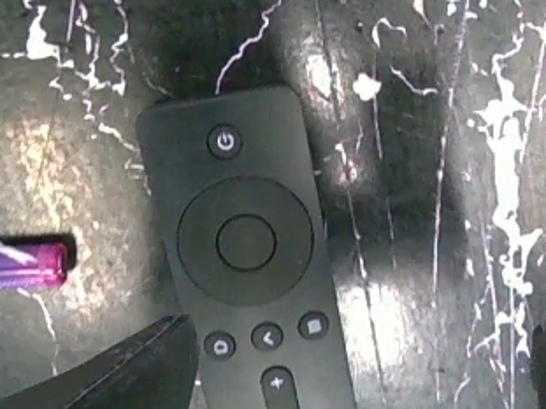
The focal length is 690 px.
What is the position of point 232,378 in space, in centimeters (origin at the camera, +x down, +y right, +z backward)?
(4.4, -1.0, -17.5)

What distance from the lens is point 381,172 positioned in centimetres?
17.6

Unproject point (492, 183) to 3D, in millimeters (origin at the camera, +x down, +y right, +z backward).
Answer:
(-6, 59, -178)

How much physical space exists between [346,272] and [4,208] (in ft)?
0.282

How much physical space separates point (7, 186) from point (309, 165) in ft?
0.238

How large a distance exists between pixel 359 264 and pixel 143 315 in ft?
0.191

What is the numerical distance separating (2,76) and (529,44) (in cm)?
12.7

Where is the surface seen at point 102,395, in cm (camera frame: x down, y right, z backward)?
(2.8, -2.5, -10.2)

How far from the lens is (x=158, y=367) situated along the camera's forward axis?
12.8 cm

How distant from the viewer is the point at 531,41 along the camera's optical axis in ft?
0.554

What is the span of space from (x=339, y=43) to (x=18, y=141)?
0.080 m

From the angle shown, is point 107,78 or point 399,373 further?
point 399,373

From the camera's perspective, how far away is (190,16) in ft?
0.543

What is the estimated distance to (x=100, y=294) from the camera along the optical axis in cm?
18.2

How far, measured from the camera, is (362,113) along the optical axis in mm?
172

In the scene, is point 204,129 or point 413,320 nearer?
point 204,129

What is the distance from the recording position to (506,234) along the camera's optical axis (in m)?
0.181

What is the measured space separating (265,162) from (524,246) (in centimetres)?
7.7

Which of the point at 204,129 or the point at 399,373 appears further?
the point at 399,373

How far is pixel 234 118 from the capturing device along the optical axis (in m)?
0.159

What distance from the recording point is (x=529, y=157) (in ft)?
0.578
